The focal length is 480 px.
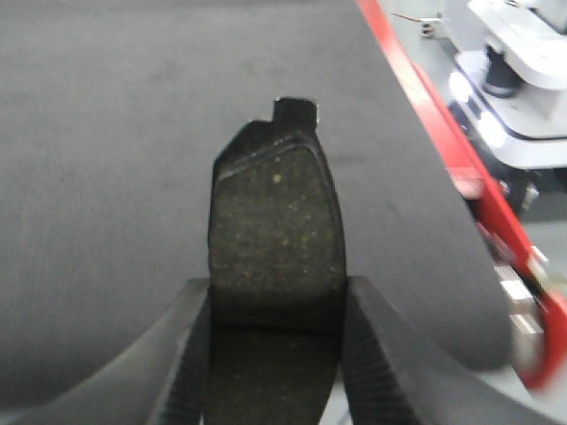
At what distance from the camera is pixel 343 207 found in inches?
17.77

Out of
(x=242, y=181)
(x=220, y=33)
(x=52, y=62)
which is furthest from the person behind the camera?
(x=220, y=33)

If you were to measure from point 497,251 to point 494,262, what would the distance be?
0.064ft

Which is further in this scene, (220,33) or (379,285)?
(220,33)

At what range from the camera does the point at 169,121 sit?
0.551 meters

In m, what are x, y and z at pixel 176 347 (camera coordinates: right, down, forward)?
(-0.020, 0.025, 0.089)

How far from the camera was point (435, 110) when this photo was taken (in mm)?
571

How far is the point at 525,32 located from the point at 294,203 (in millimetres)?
1503

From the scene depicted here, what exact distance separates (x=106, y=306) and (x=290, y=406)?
0.947ft

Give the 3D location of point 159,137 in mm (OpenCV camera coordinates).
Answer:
(-138, -84, 529)

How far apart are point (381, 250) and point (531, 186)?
1.251 metres

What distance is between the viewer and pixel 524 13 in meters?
1.432

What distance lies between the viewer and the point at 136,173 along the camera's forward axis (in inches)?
19.08

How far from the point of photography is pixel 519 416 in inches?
2.68

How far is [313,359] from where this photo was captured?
0.124 m

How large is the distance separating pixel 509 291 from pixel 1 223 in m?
0.444

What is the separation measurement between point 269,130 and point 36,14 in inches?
32.47

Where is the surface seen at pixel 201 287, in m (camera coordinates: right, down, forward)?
(-0.020, 0.019, 0.119)

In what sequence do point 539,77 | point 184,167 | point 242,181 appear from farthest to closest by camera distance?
1. point 539,77
2. point 184,167
3. point 242,181

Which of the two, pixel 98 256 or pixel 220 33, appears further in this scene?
pixel 220 33

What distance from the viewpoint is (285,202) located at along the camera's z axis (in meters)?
0.117

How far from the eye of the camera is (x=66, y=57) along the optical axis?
665 mm

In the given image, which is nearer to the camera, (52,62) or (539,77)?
(52,62)
